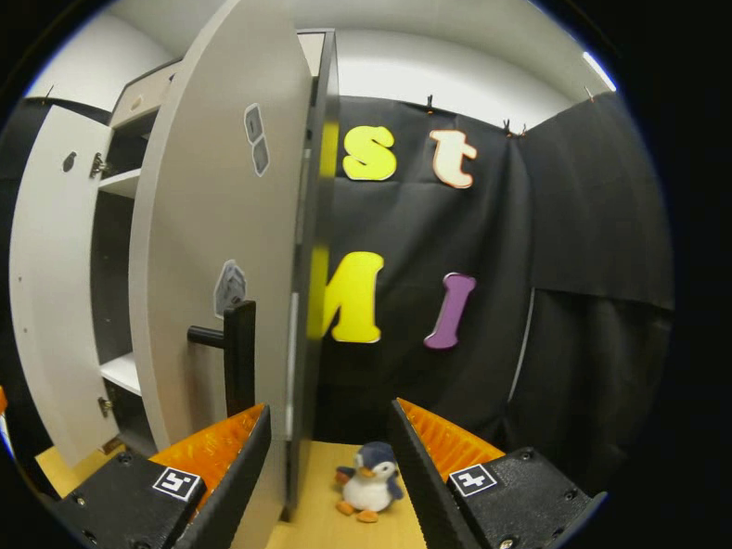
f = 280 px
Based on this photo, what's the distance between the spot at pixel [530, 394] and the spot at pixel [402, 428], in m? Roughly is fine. 0.99 m
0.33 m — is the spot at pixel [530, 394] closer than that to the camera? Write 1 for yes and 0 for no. 0
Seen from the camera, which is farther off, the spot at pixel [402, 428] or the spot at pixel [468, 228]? The spot at pixel [468, 228]
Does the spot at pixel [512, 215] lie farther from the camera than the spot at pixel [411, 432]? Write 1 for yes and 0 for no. 1
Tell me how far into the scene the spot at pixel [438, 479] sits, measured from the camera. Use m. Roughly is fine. 0.07 m
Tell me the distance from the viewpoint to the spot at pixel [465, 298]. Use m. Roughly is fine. 0.89 m
